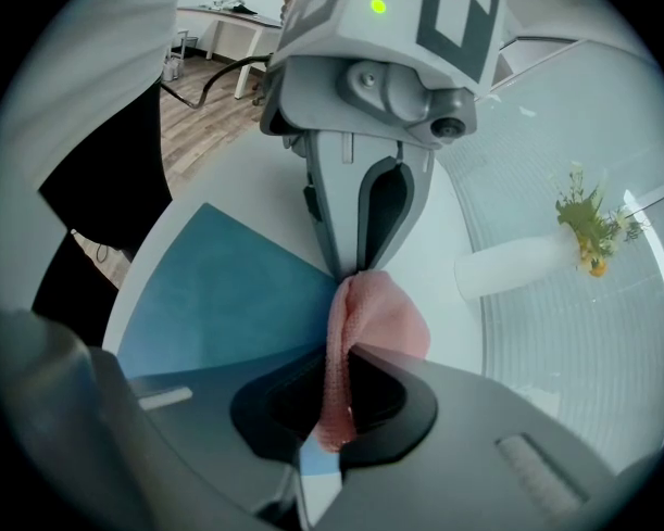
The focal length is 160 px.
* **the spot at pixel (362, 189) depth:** 8.3 centimetres
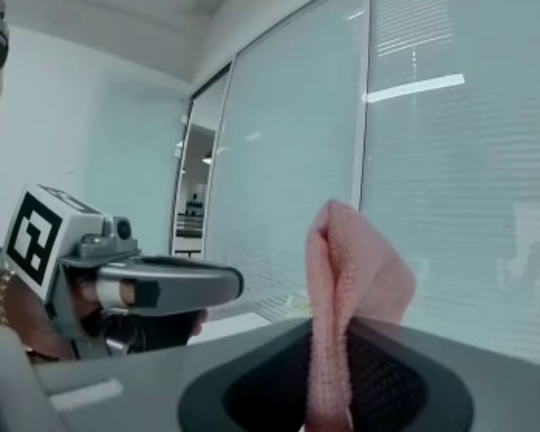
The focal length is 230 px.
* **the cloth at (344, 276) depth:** 9.7 centimetres
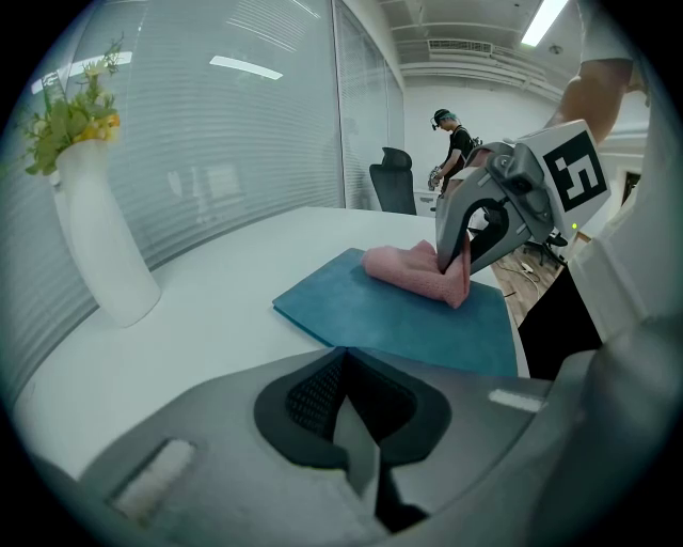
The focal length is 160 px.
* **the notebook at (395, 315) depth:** 15.1 centimetres
